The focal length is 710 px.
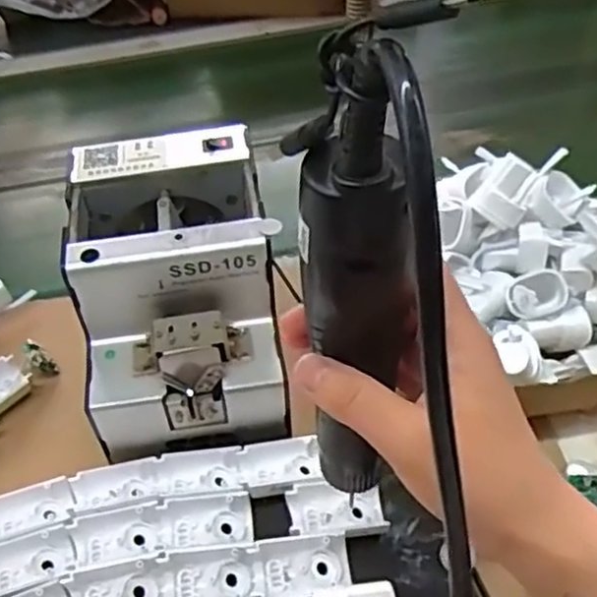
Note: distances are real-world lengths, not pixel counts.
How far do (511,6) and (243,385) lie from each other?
0.80 meters

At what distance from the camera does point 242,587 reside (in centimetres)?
41.3

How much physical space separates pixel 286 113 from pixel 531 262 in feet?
2.08

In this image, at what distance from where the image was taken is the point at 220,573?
411mm

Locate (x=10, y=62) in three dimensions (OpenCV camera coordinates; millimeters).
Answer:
(-373, -304, 903)

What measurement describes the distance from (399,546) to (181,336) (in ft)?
0.60

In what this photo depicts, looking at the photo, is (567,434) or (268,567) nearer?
(268,567)

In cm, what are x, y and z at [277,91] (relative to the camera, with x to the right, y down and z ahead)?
(-3.4, -30.2, 106.0)

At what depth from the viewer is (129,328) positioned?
1.511ft

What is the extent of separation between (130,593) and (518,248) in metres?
0.34

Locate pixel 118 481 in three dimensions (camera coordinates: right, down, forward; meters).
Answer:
(-0.119, 0.120, 0.455)

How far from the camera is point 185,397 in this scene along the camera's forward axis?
0.44m

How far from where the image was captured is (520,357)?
0.45 meters

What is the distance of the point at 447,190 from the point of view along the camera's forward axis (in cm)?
54.4

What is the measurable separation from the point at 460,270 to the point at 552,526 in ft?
0.94

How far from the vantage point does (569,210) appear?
0.52 m

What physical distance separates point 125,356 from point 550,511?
11.19 inches

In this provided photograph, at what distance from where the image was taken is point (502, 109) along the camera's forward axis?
43.03 inches

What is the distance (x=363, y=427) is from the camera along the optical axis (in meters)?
0.26
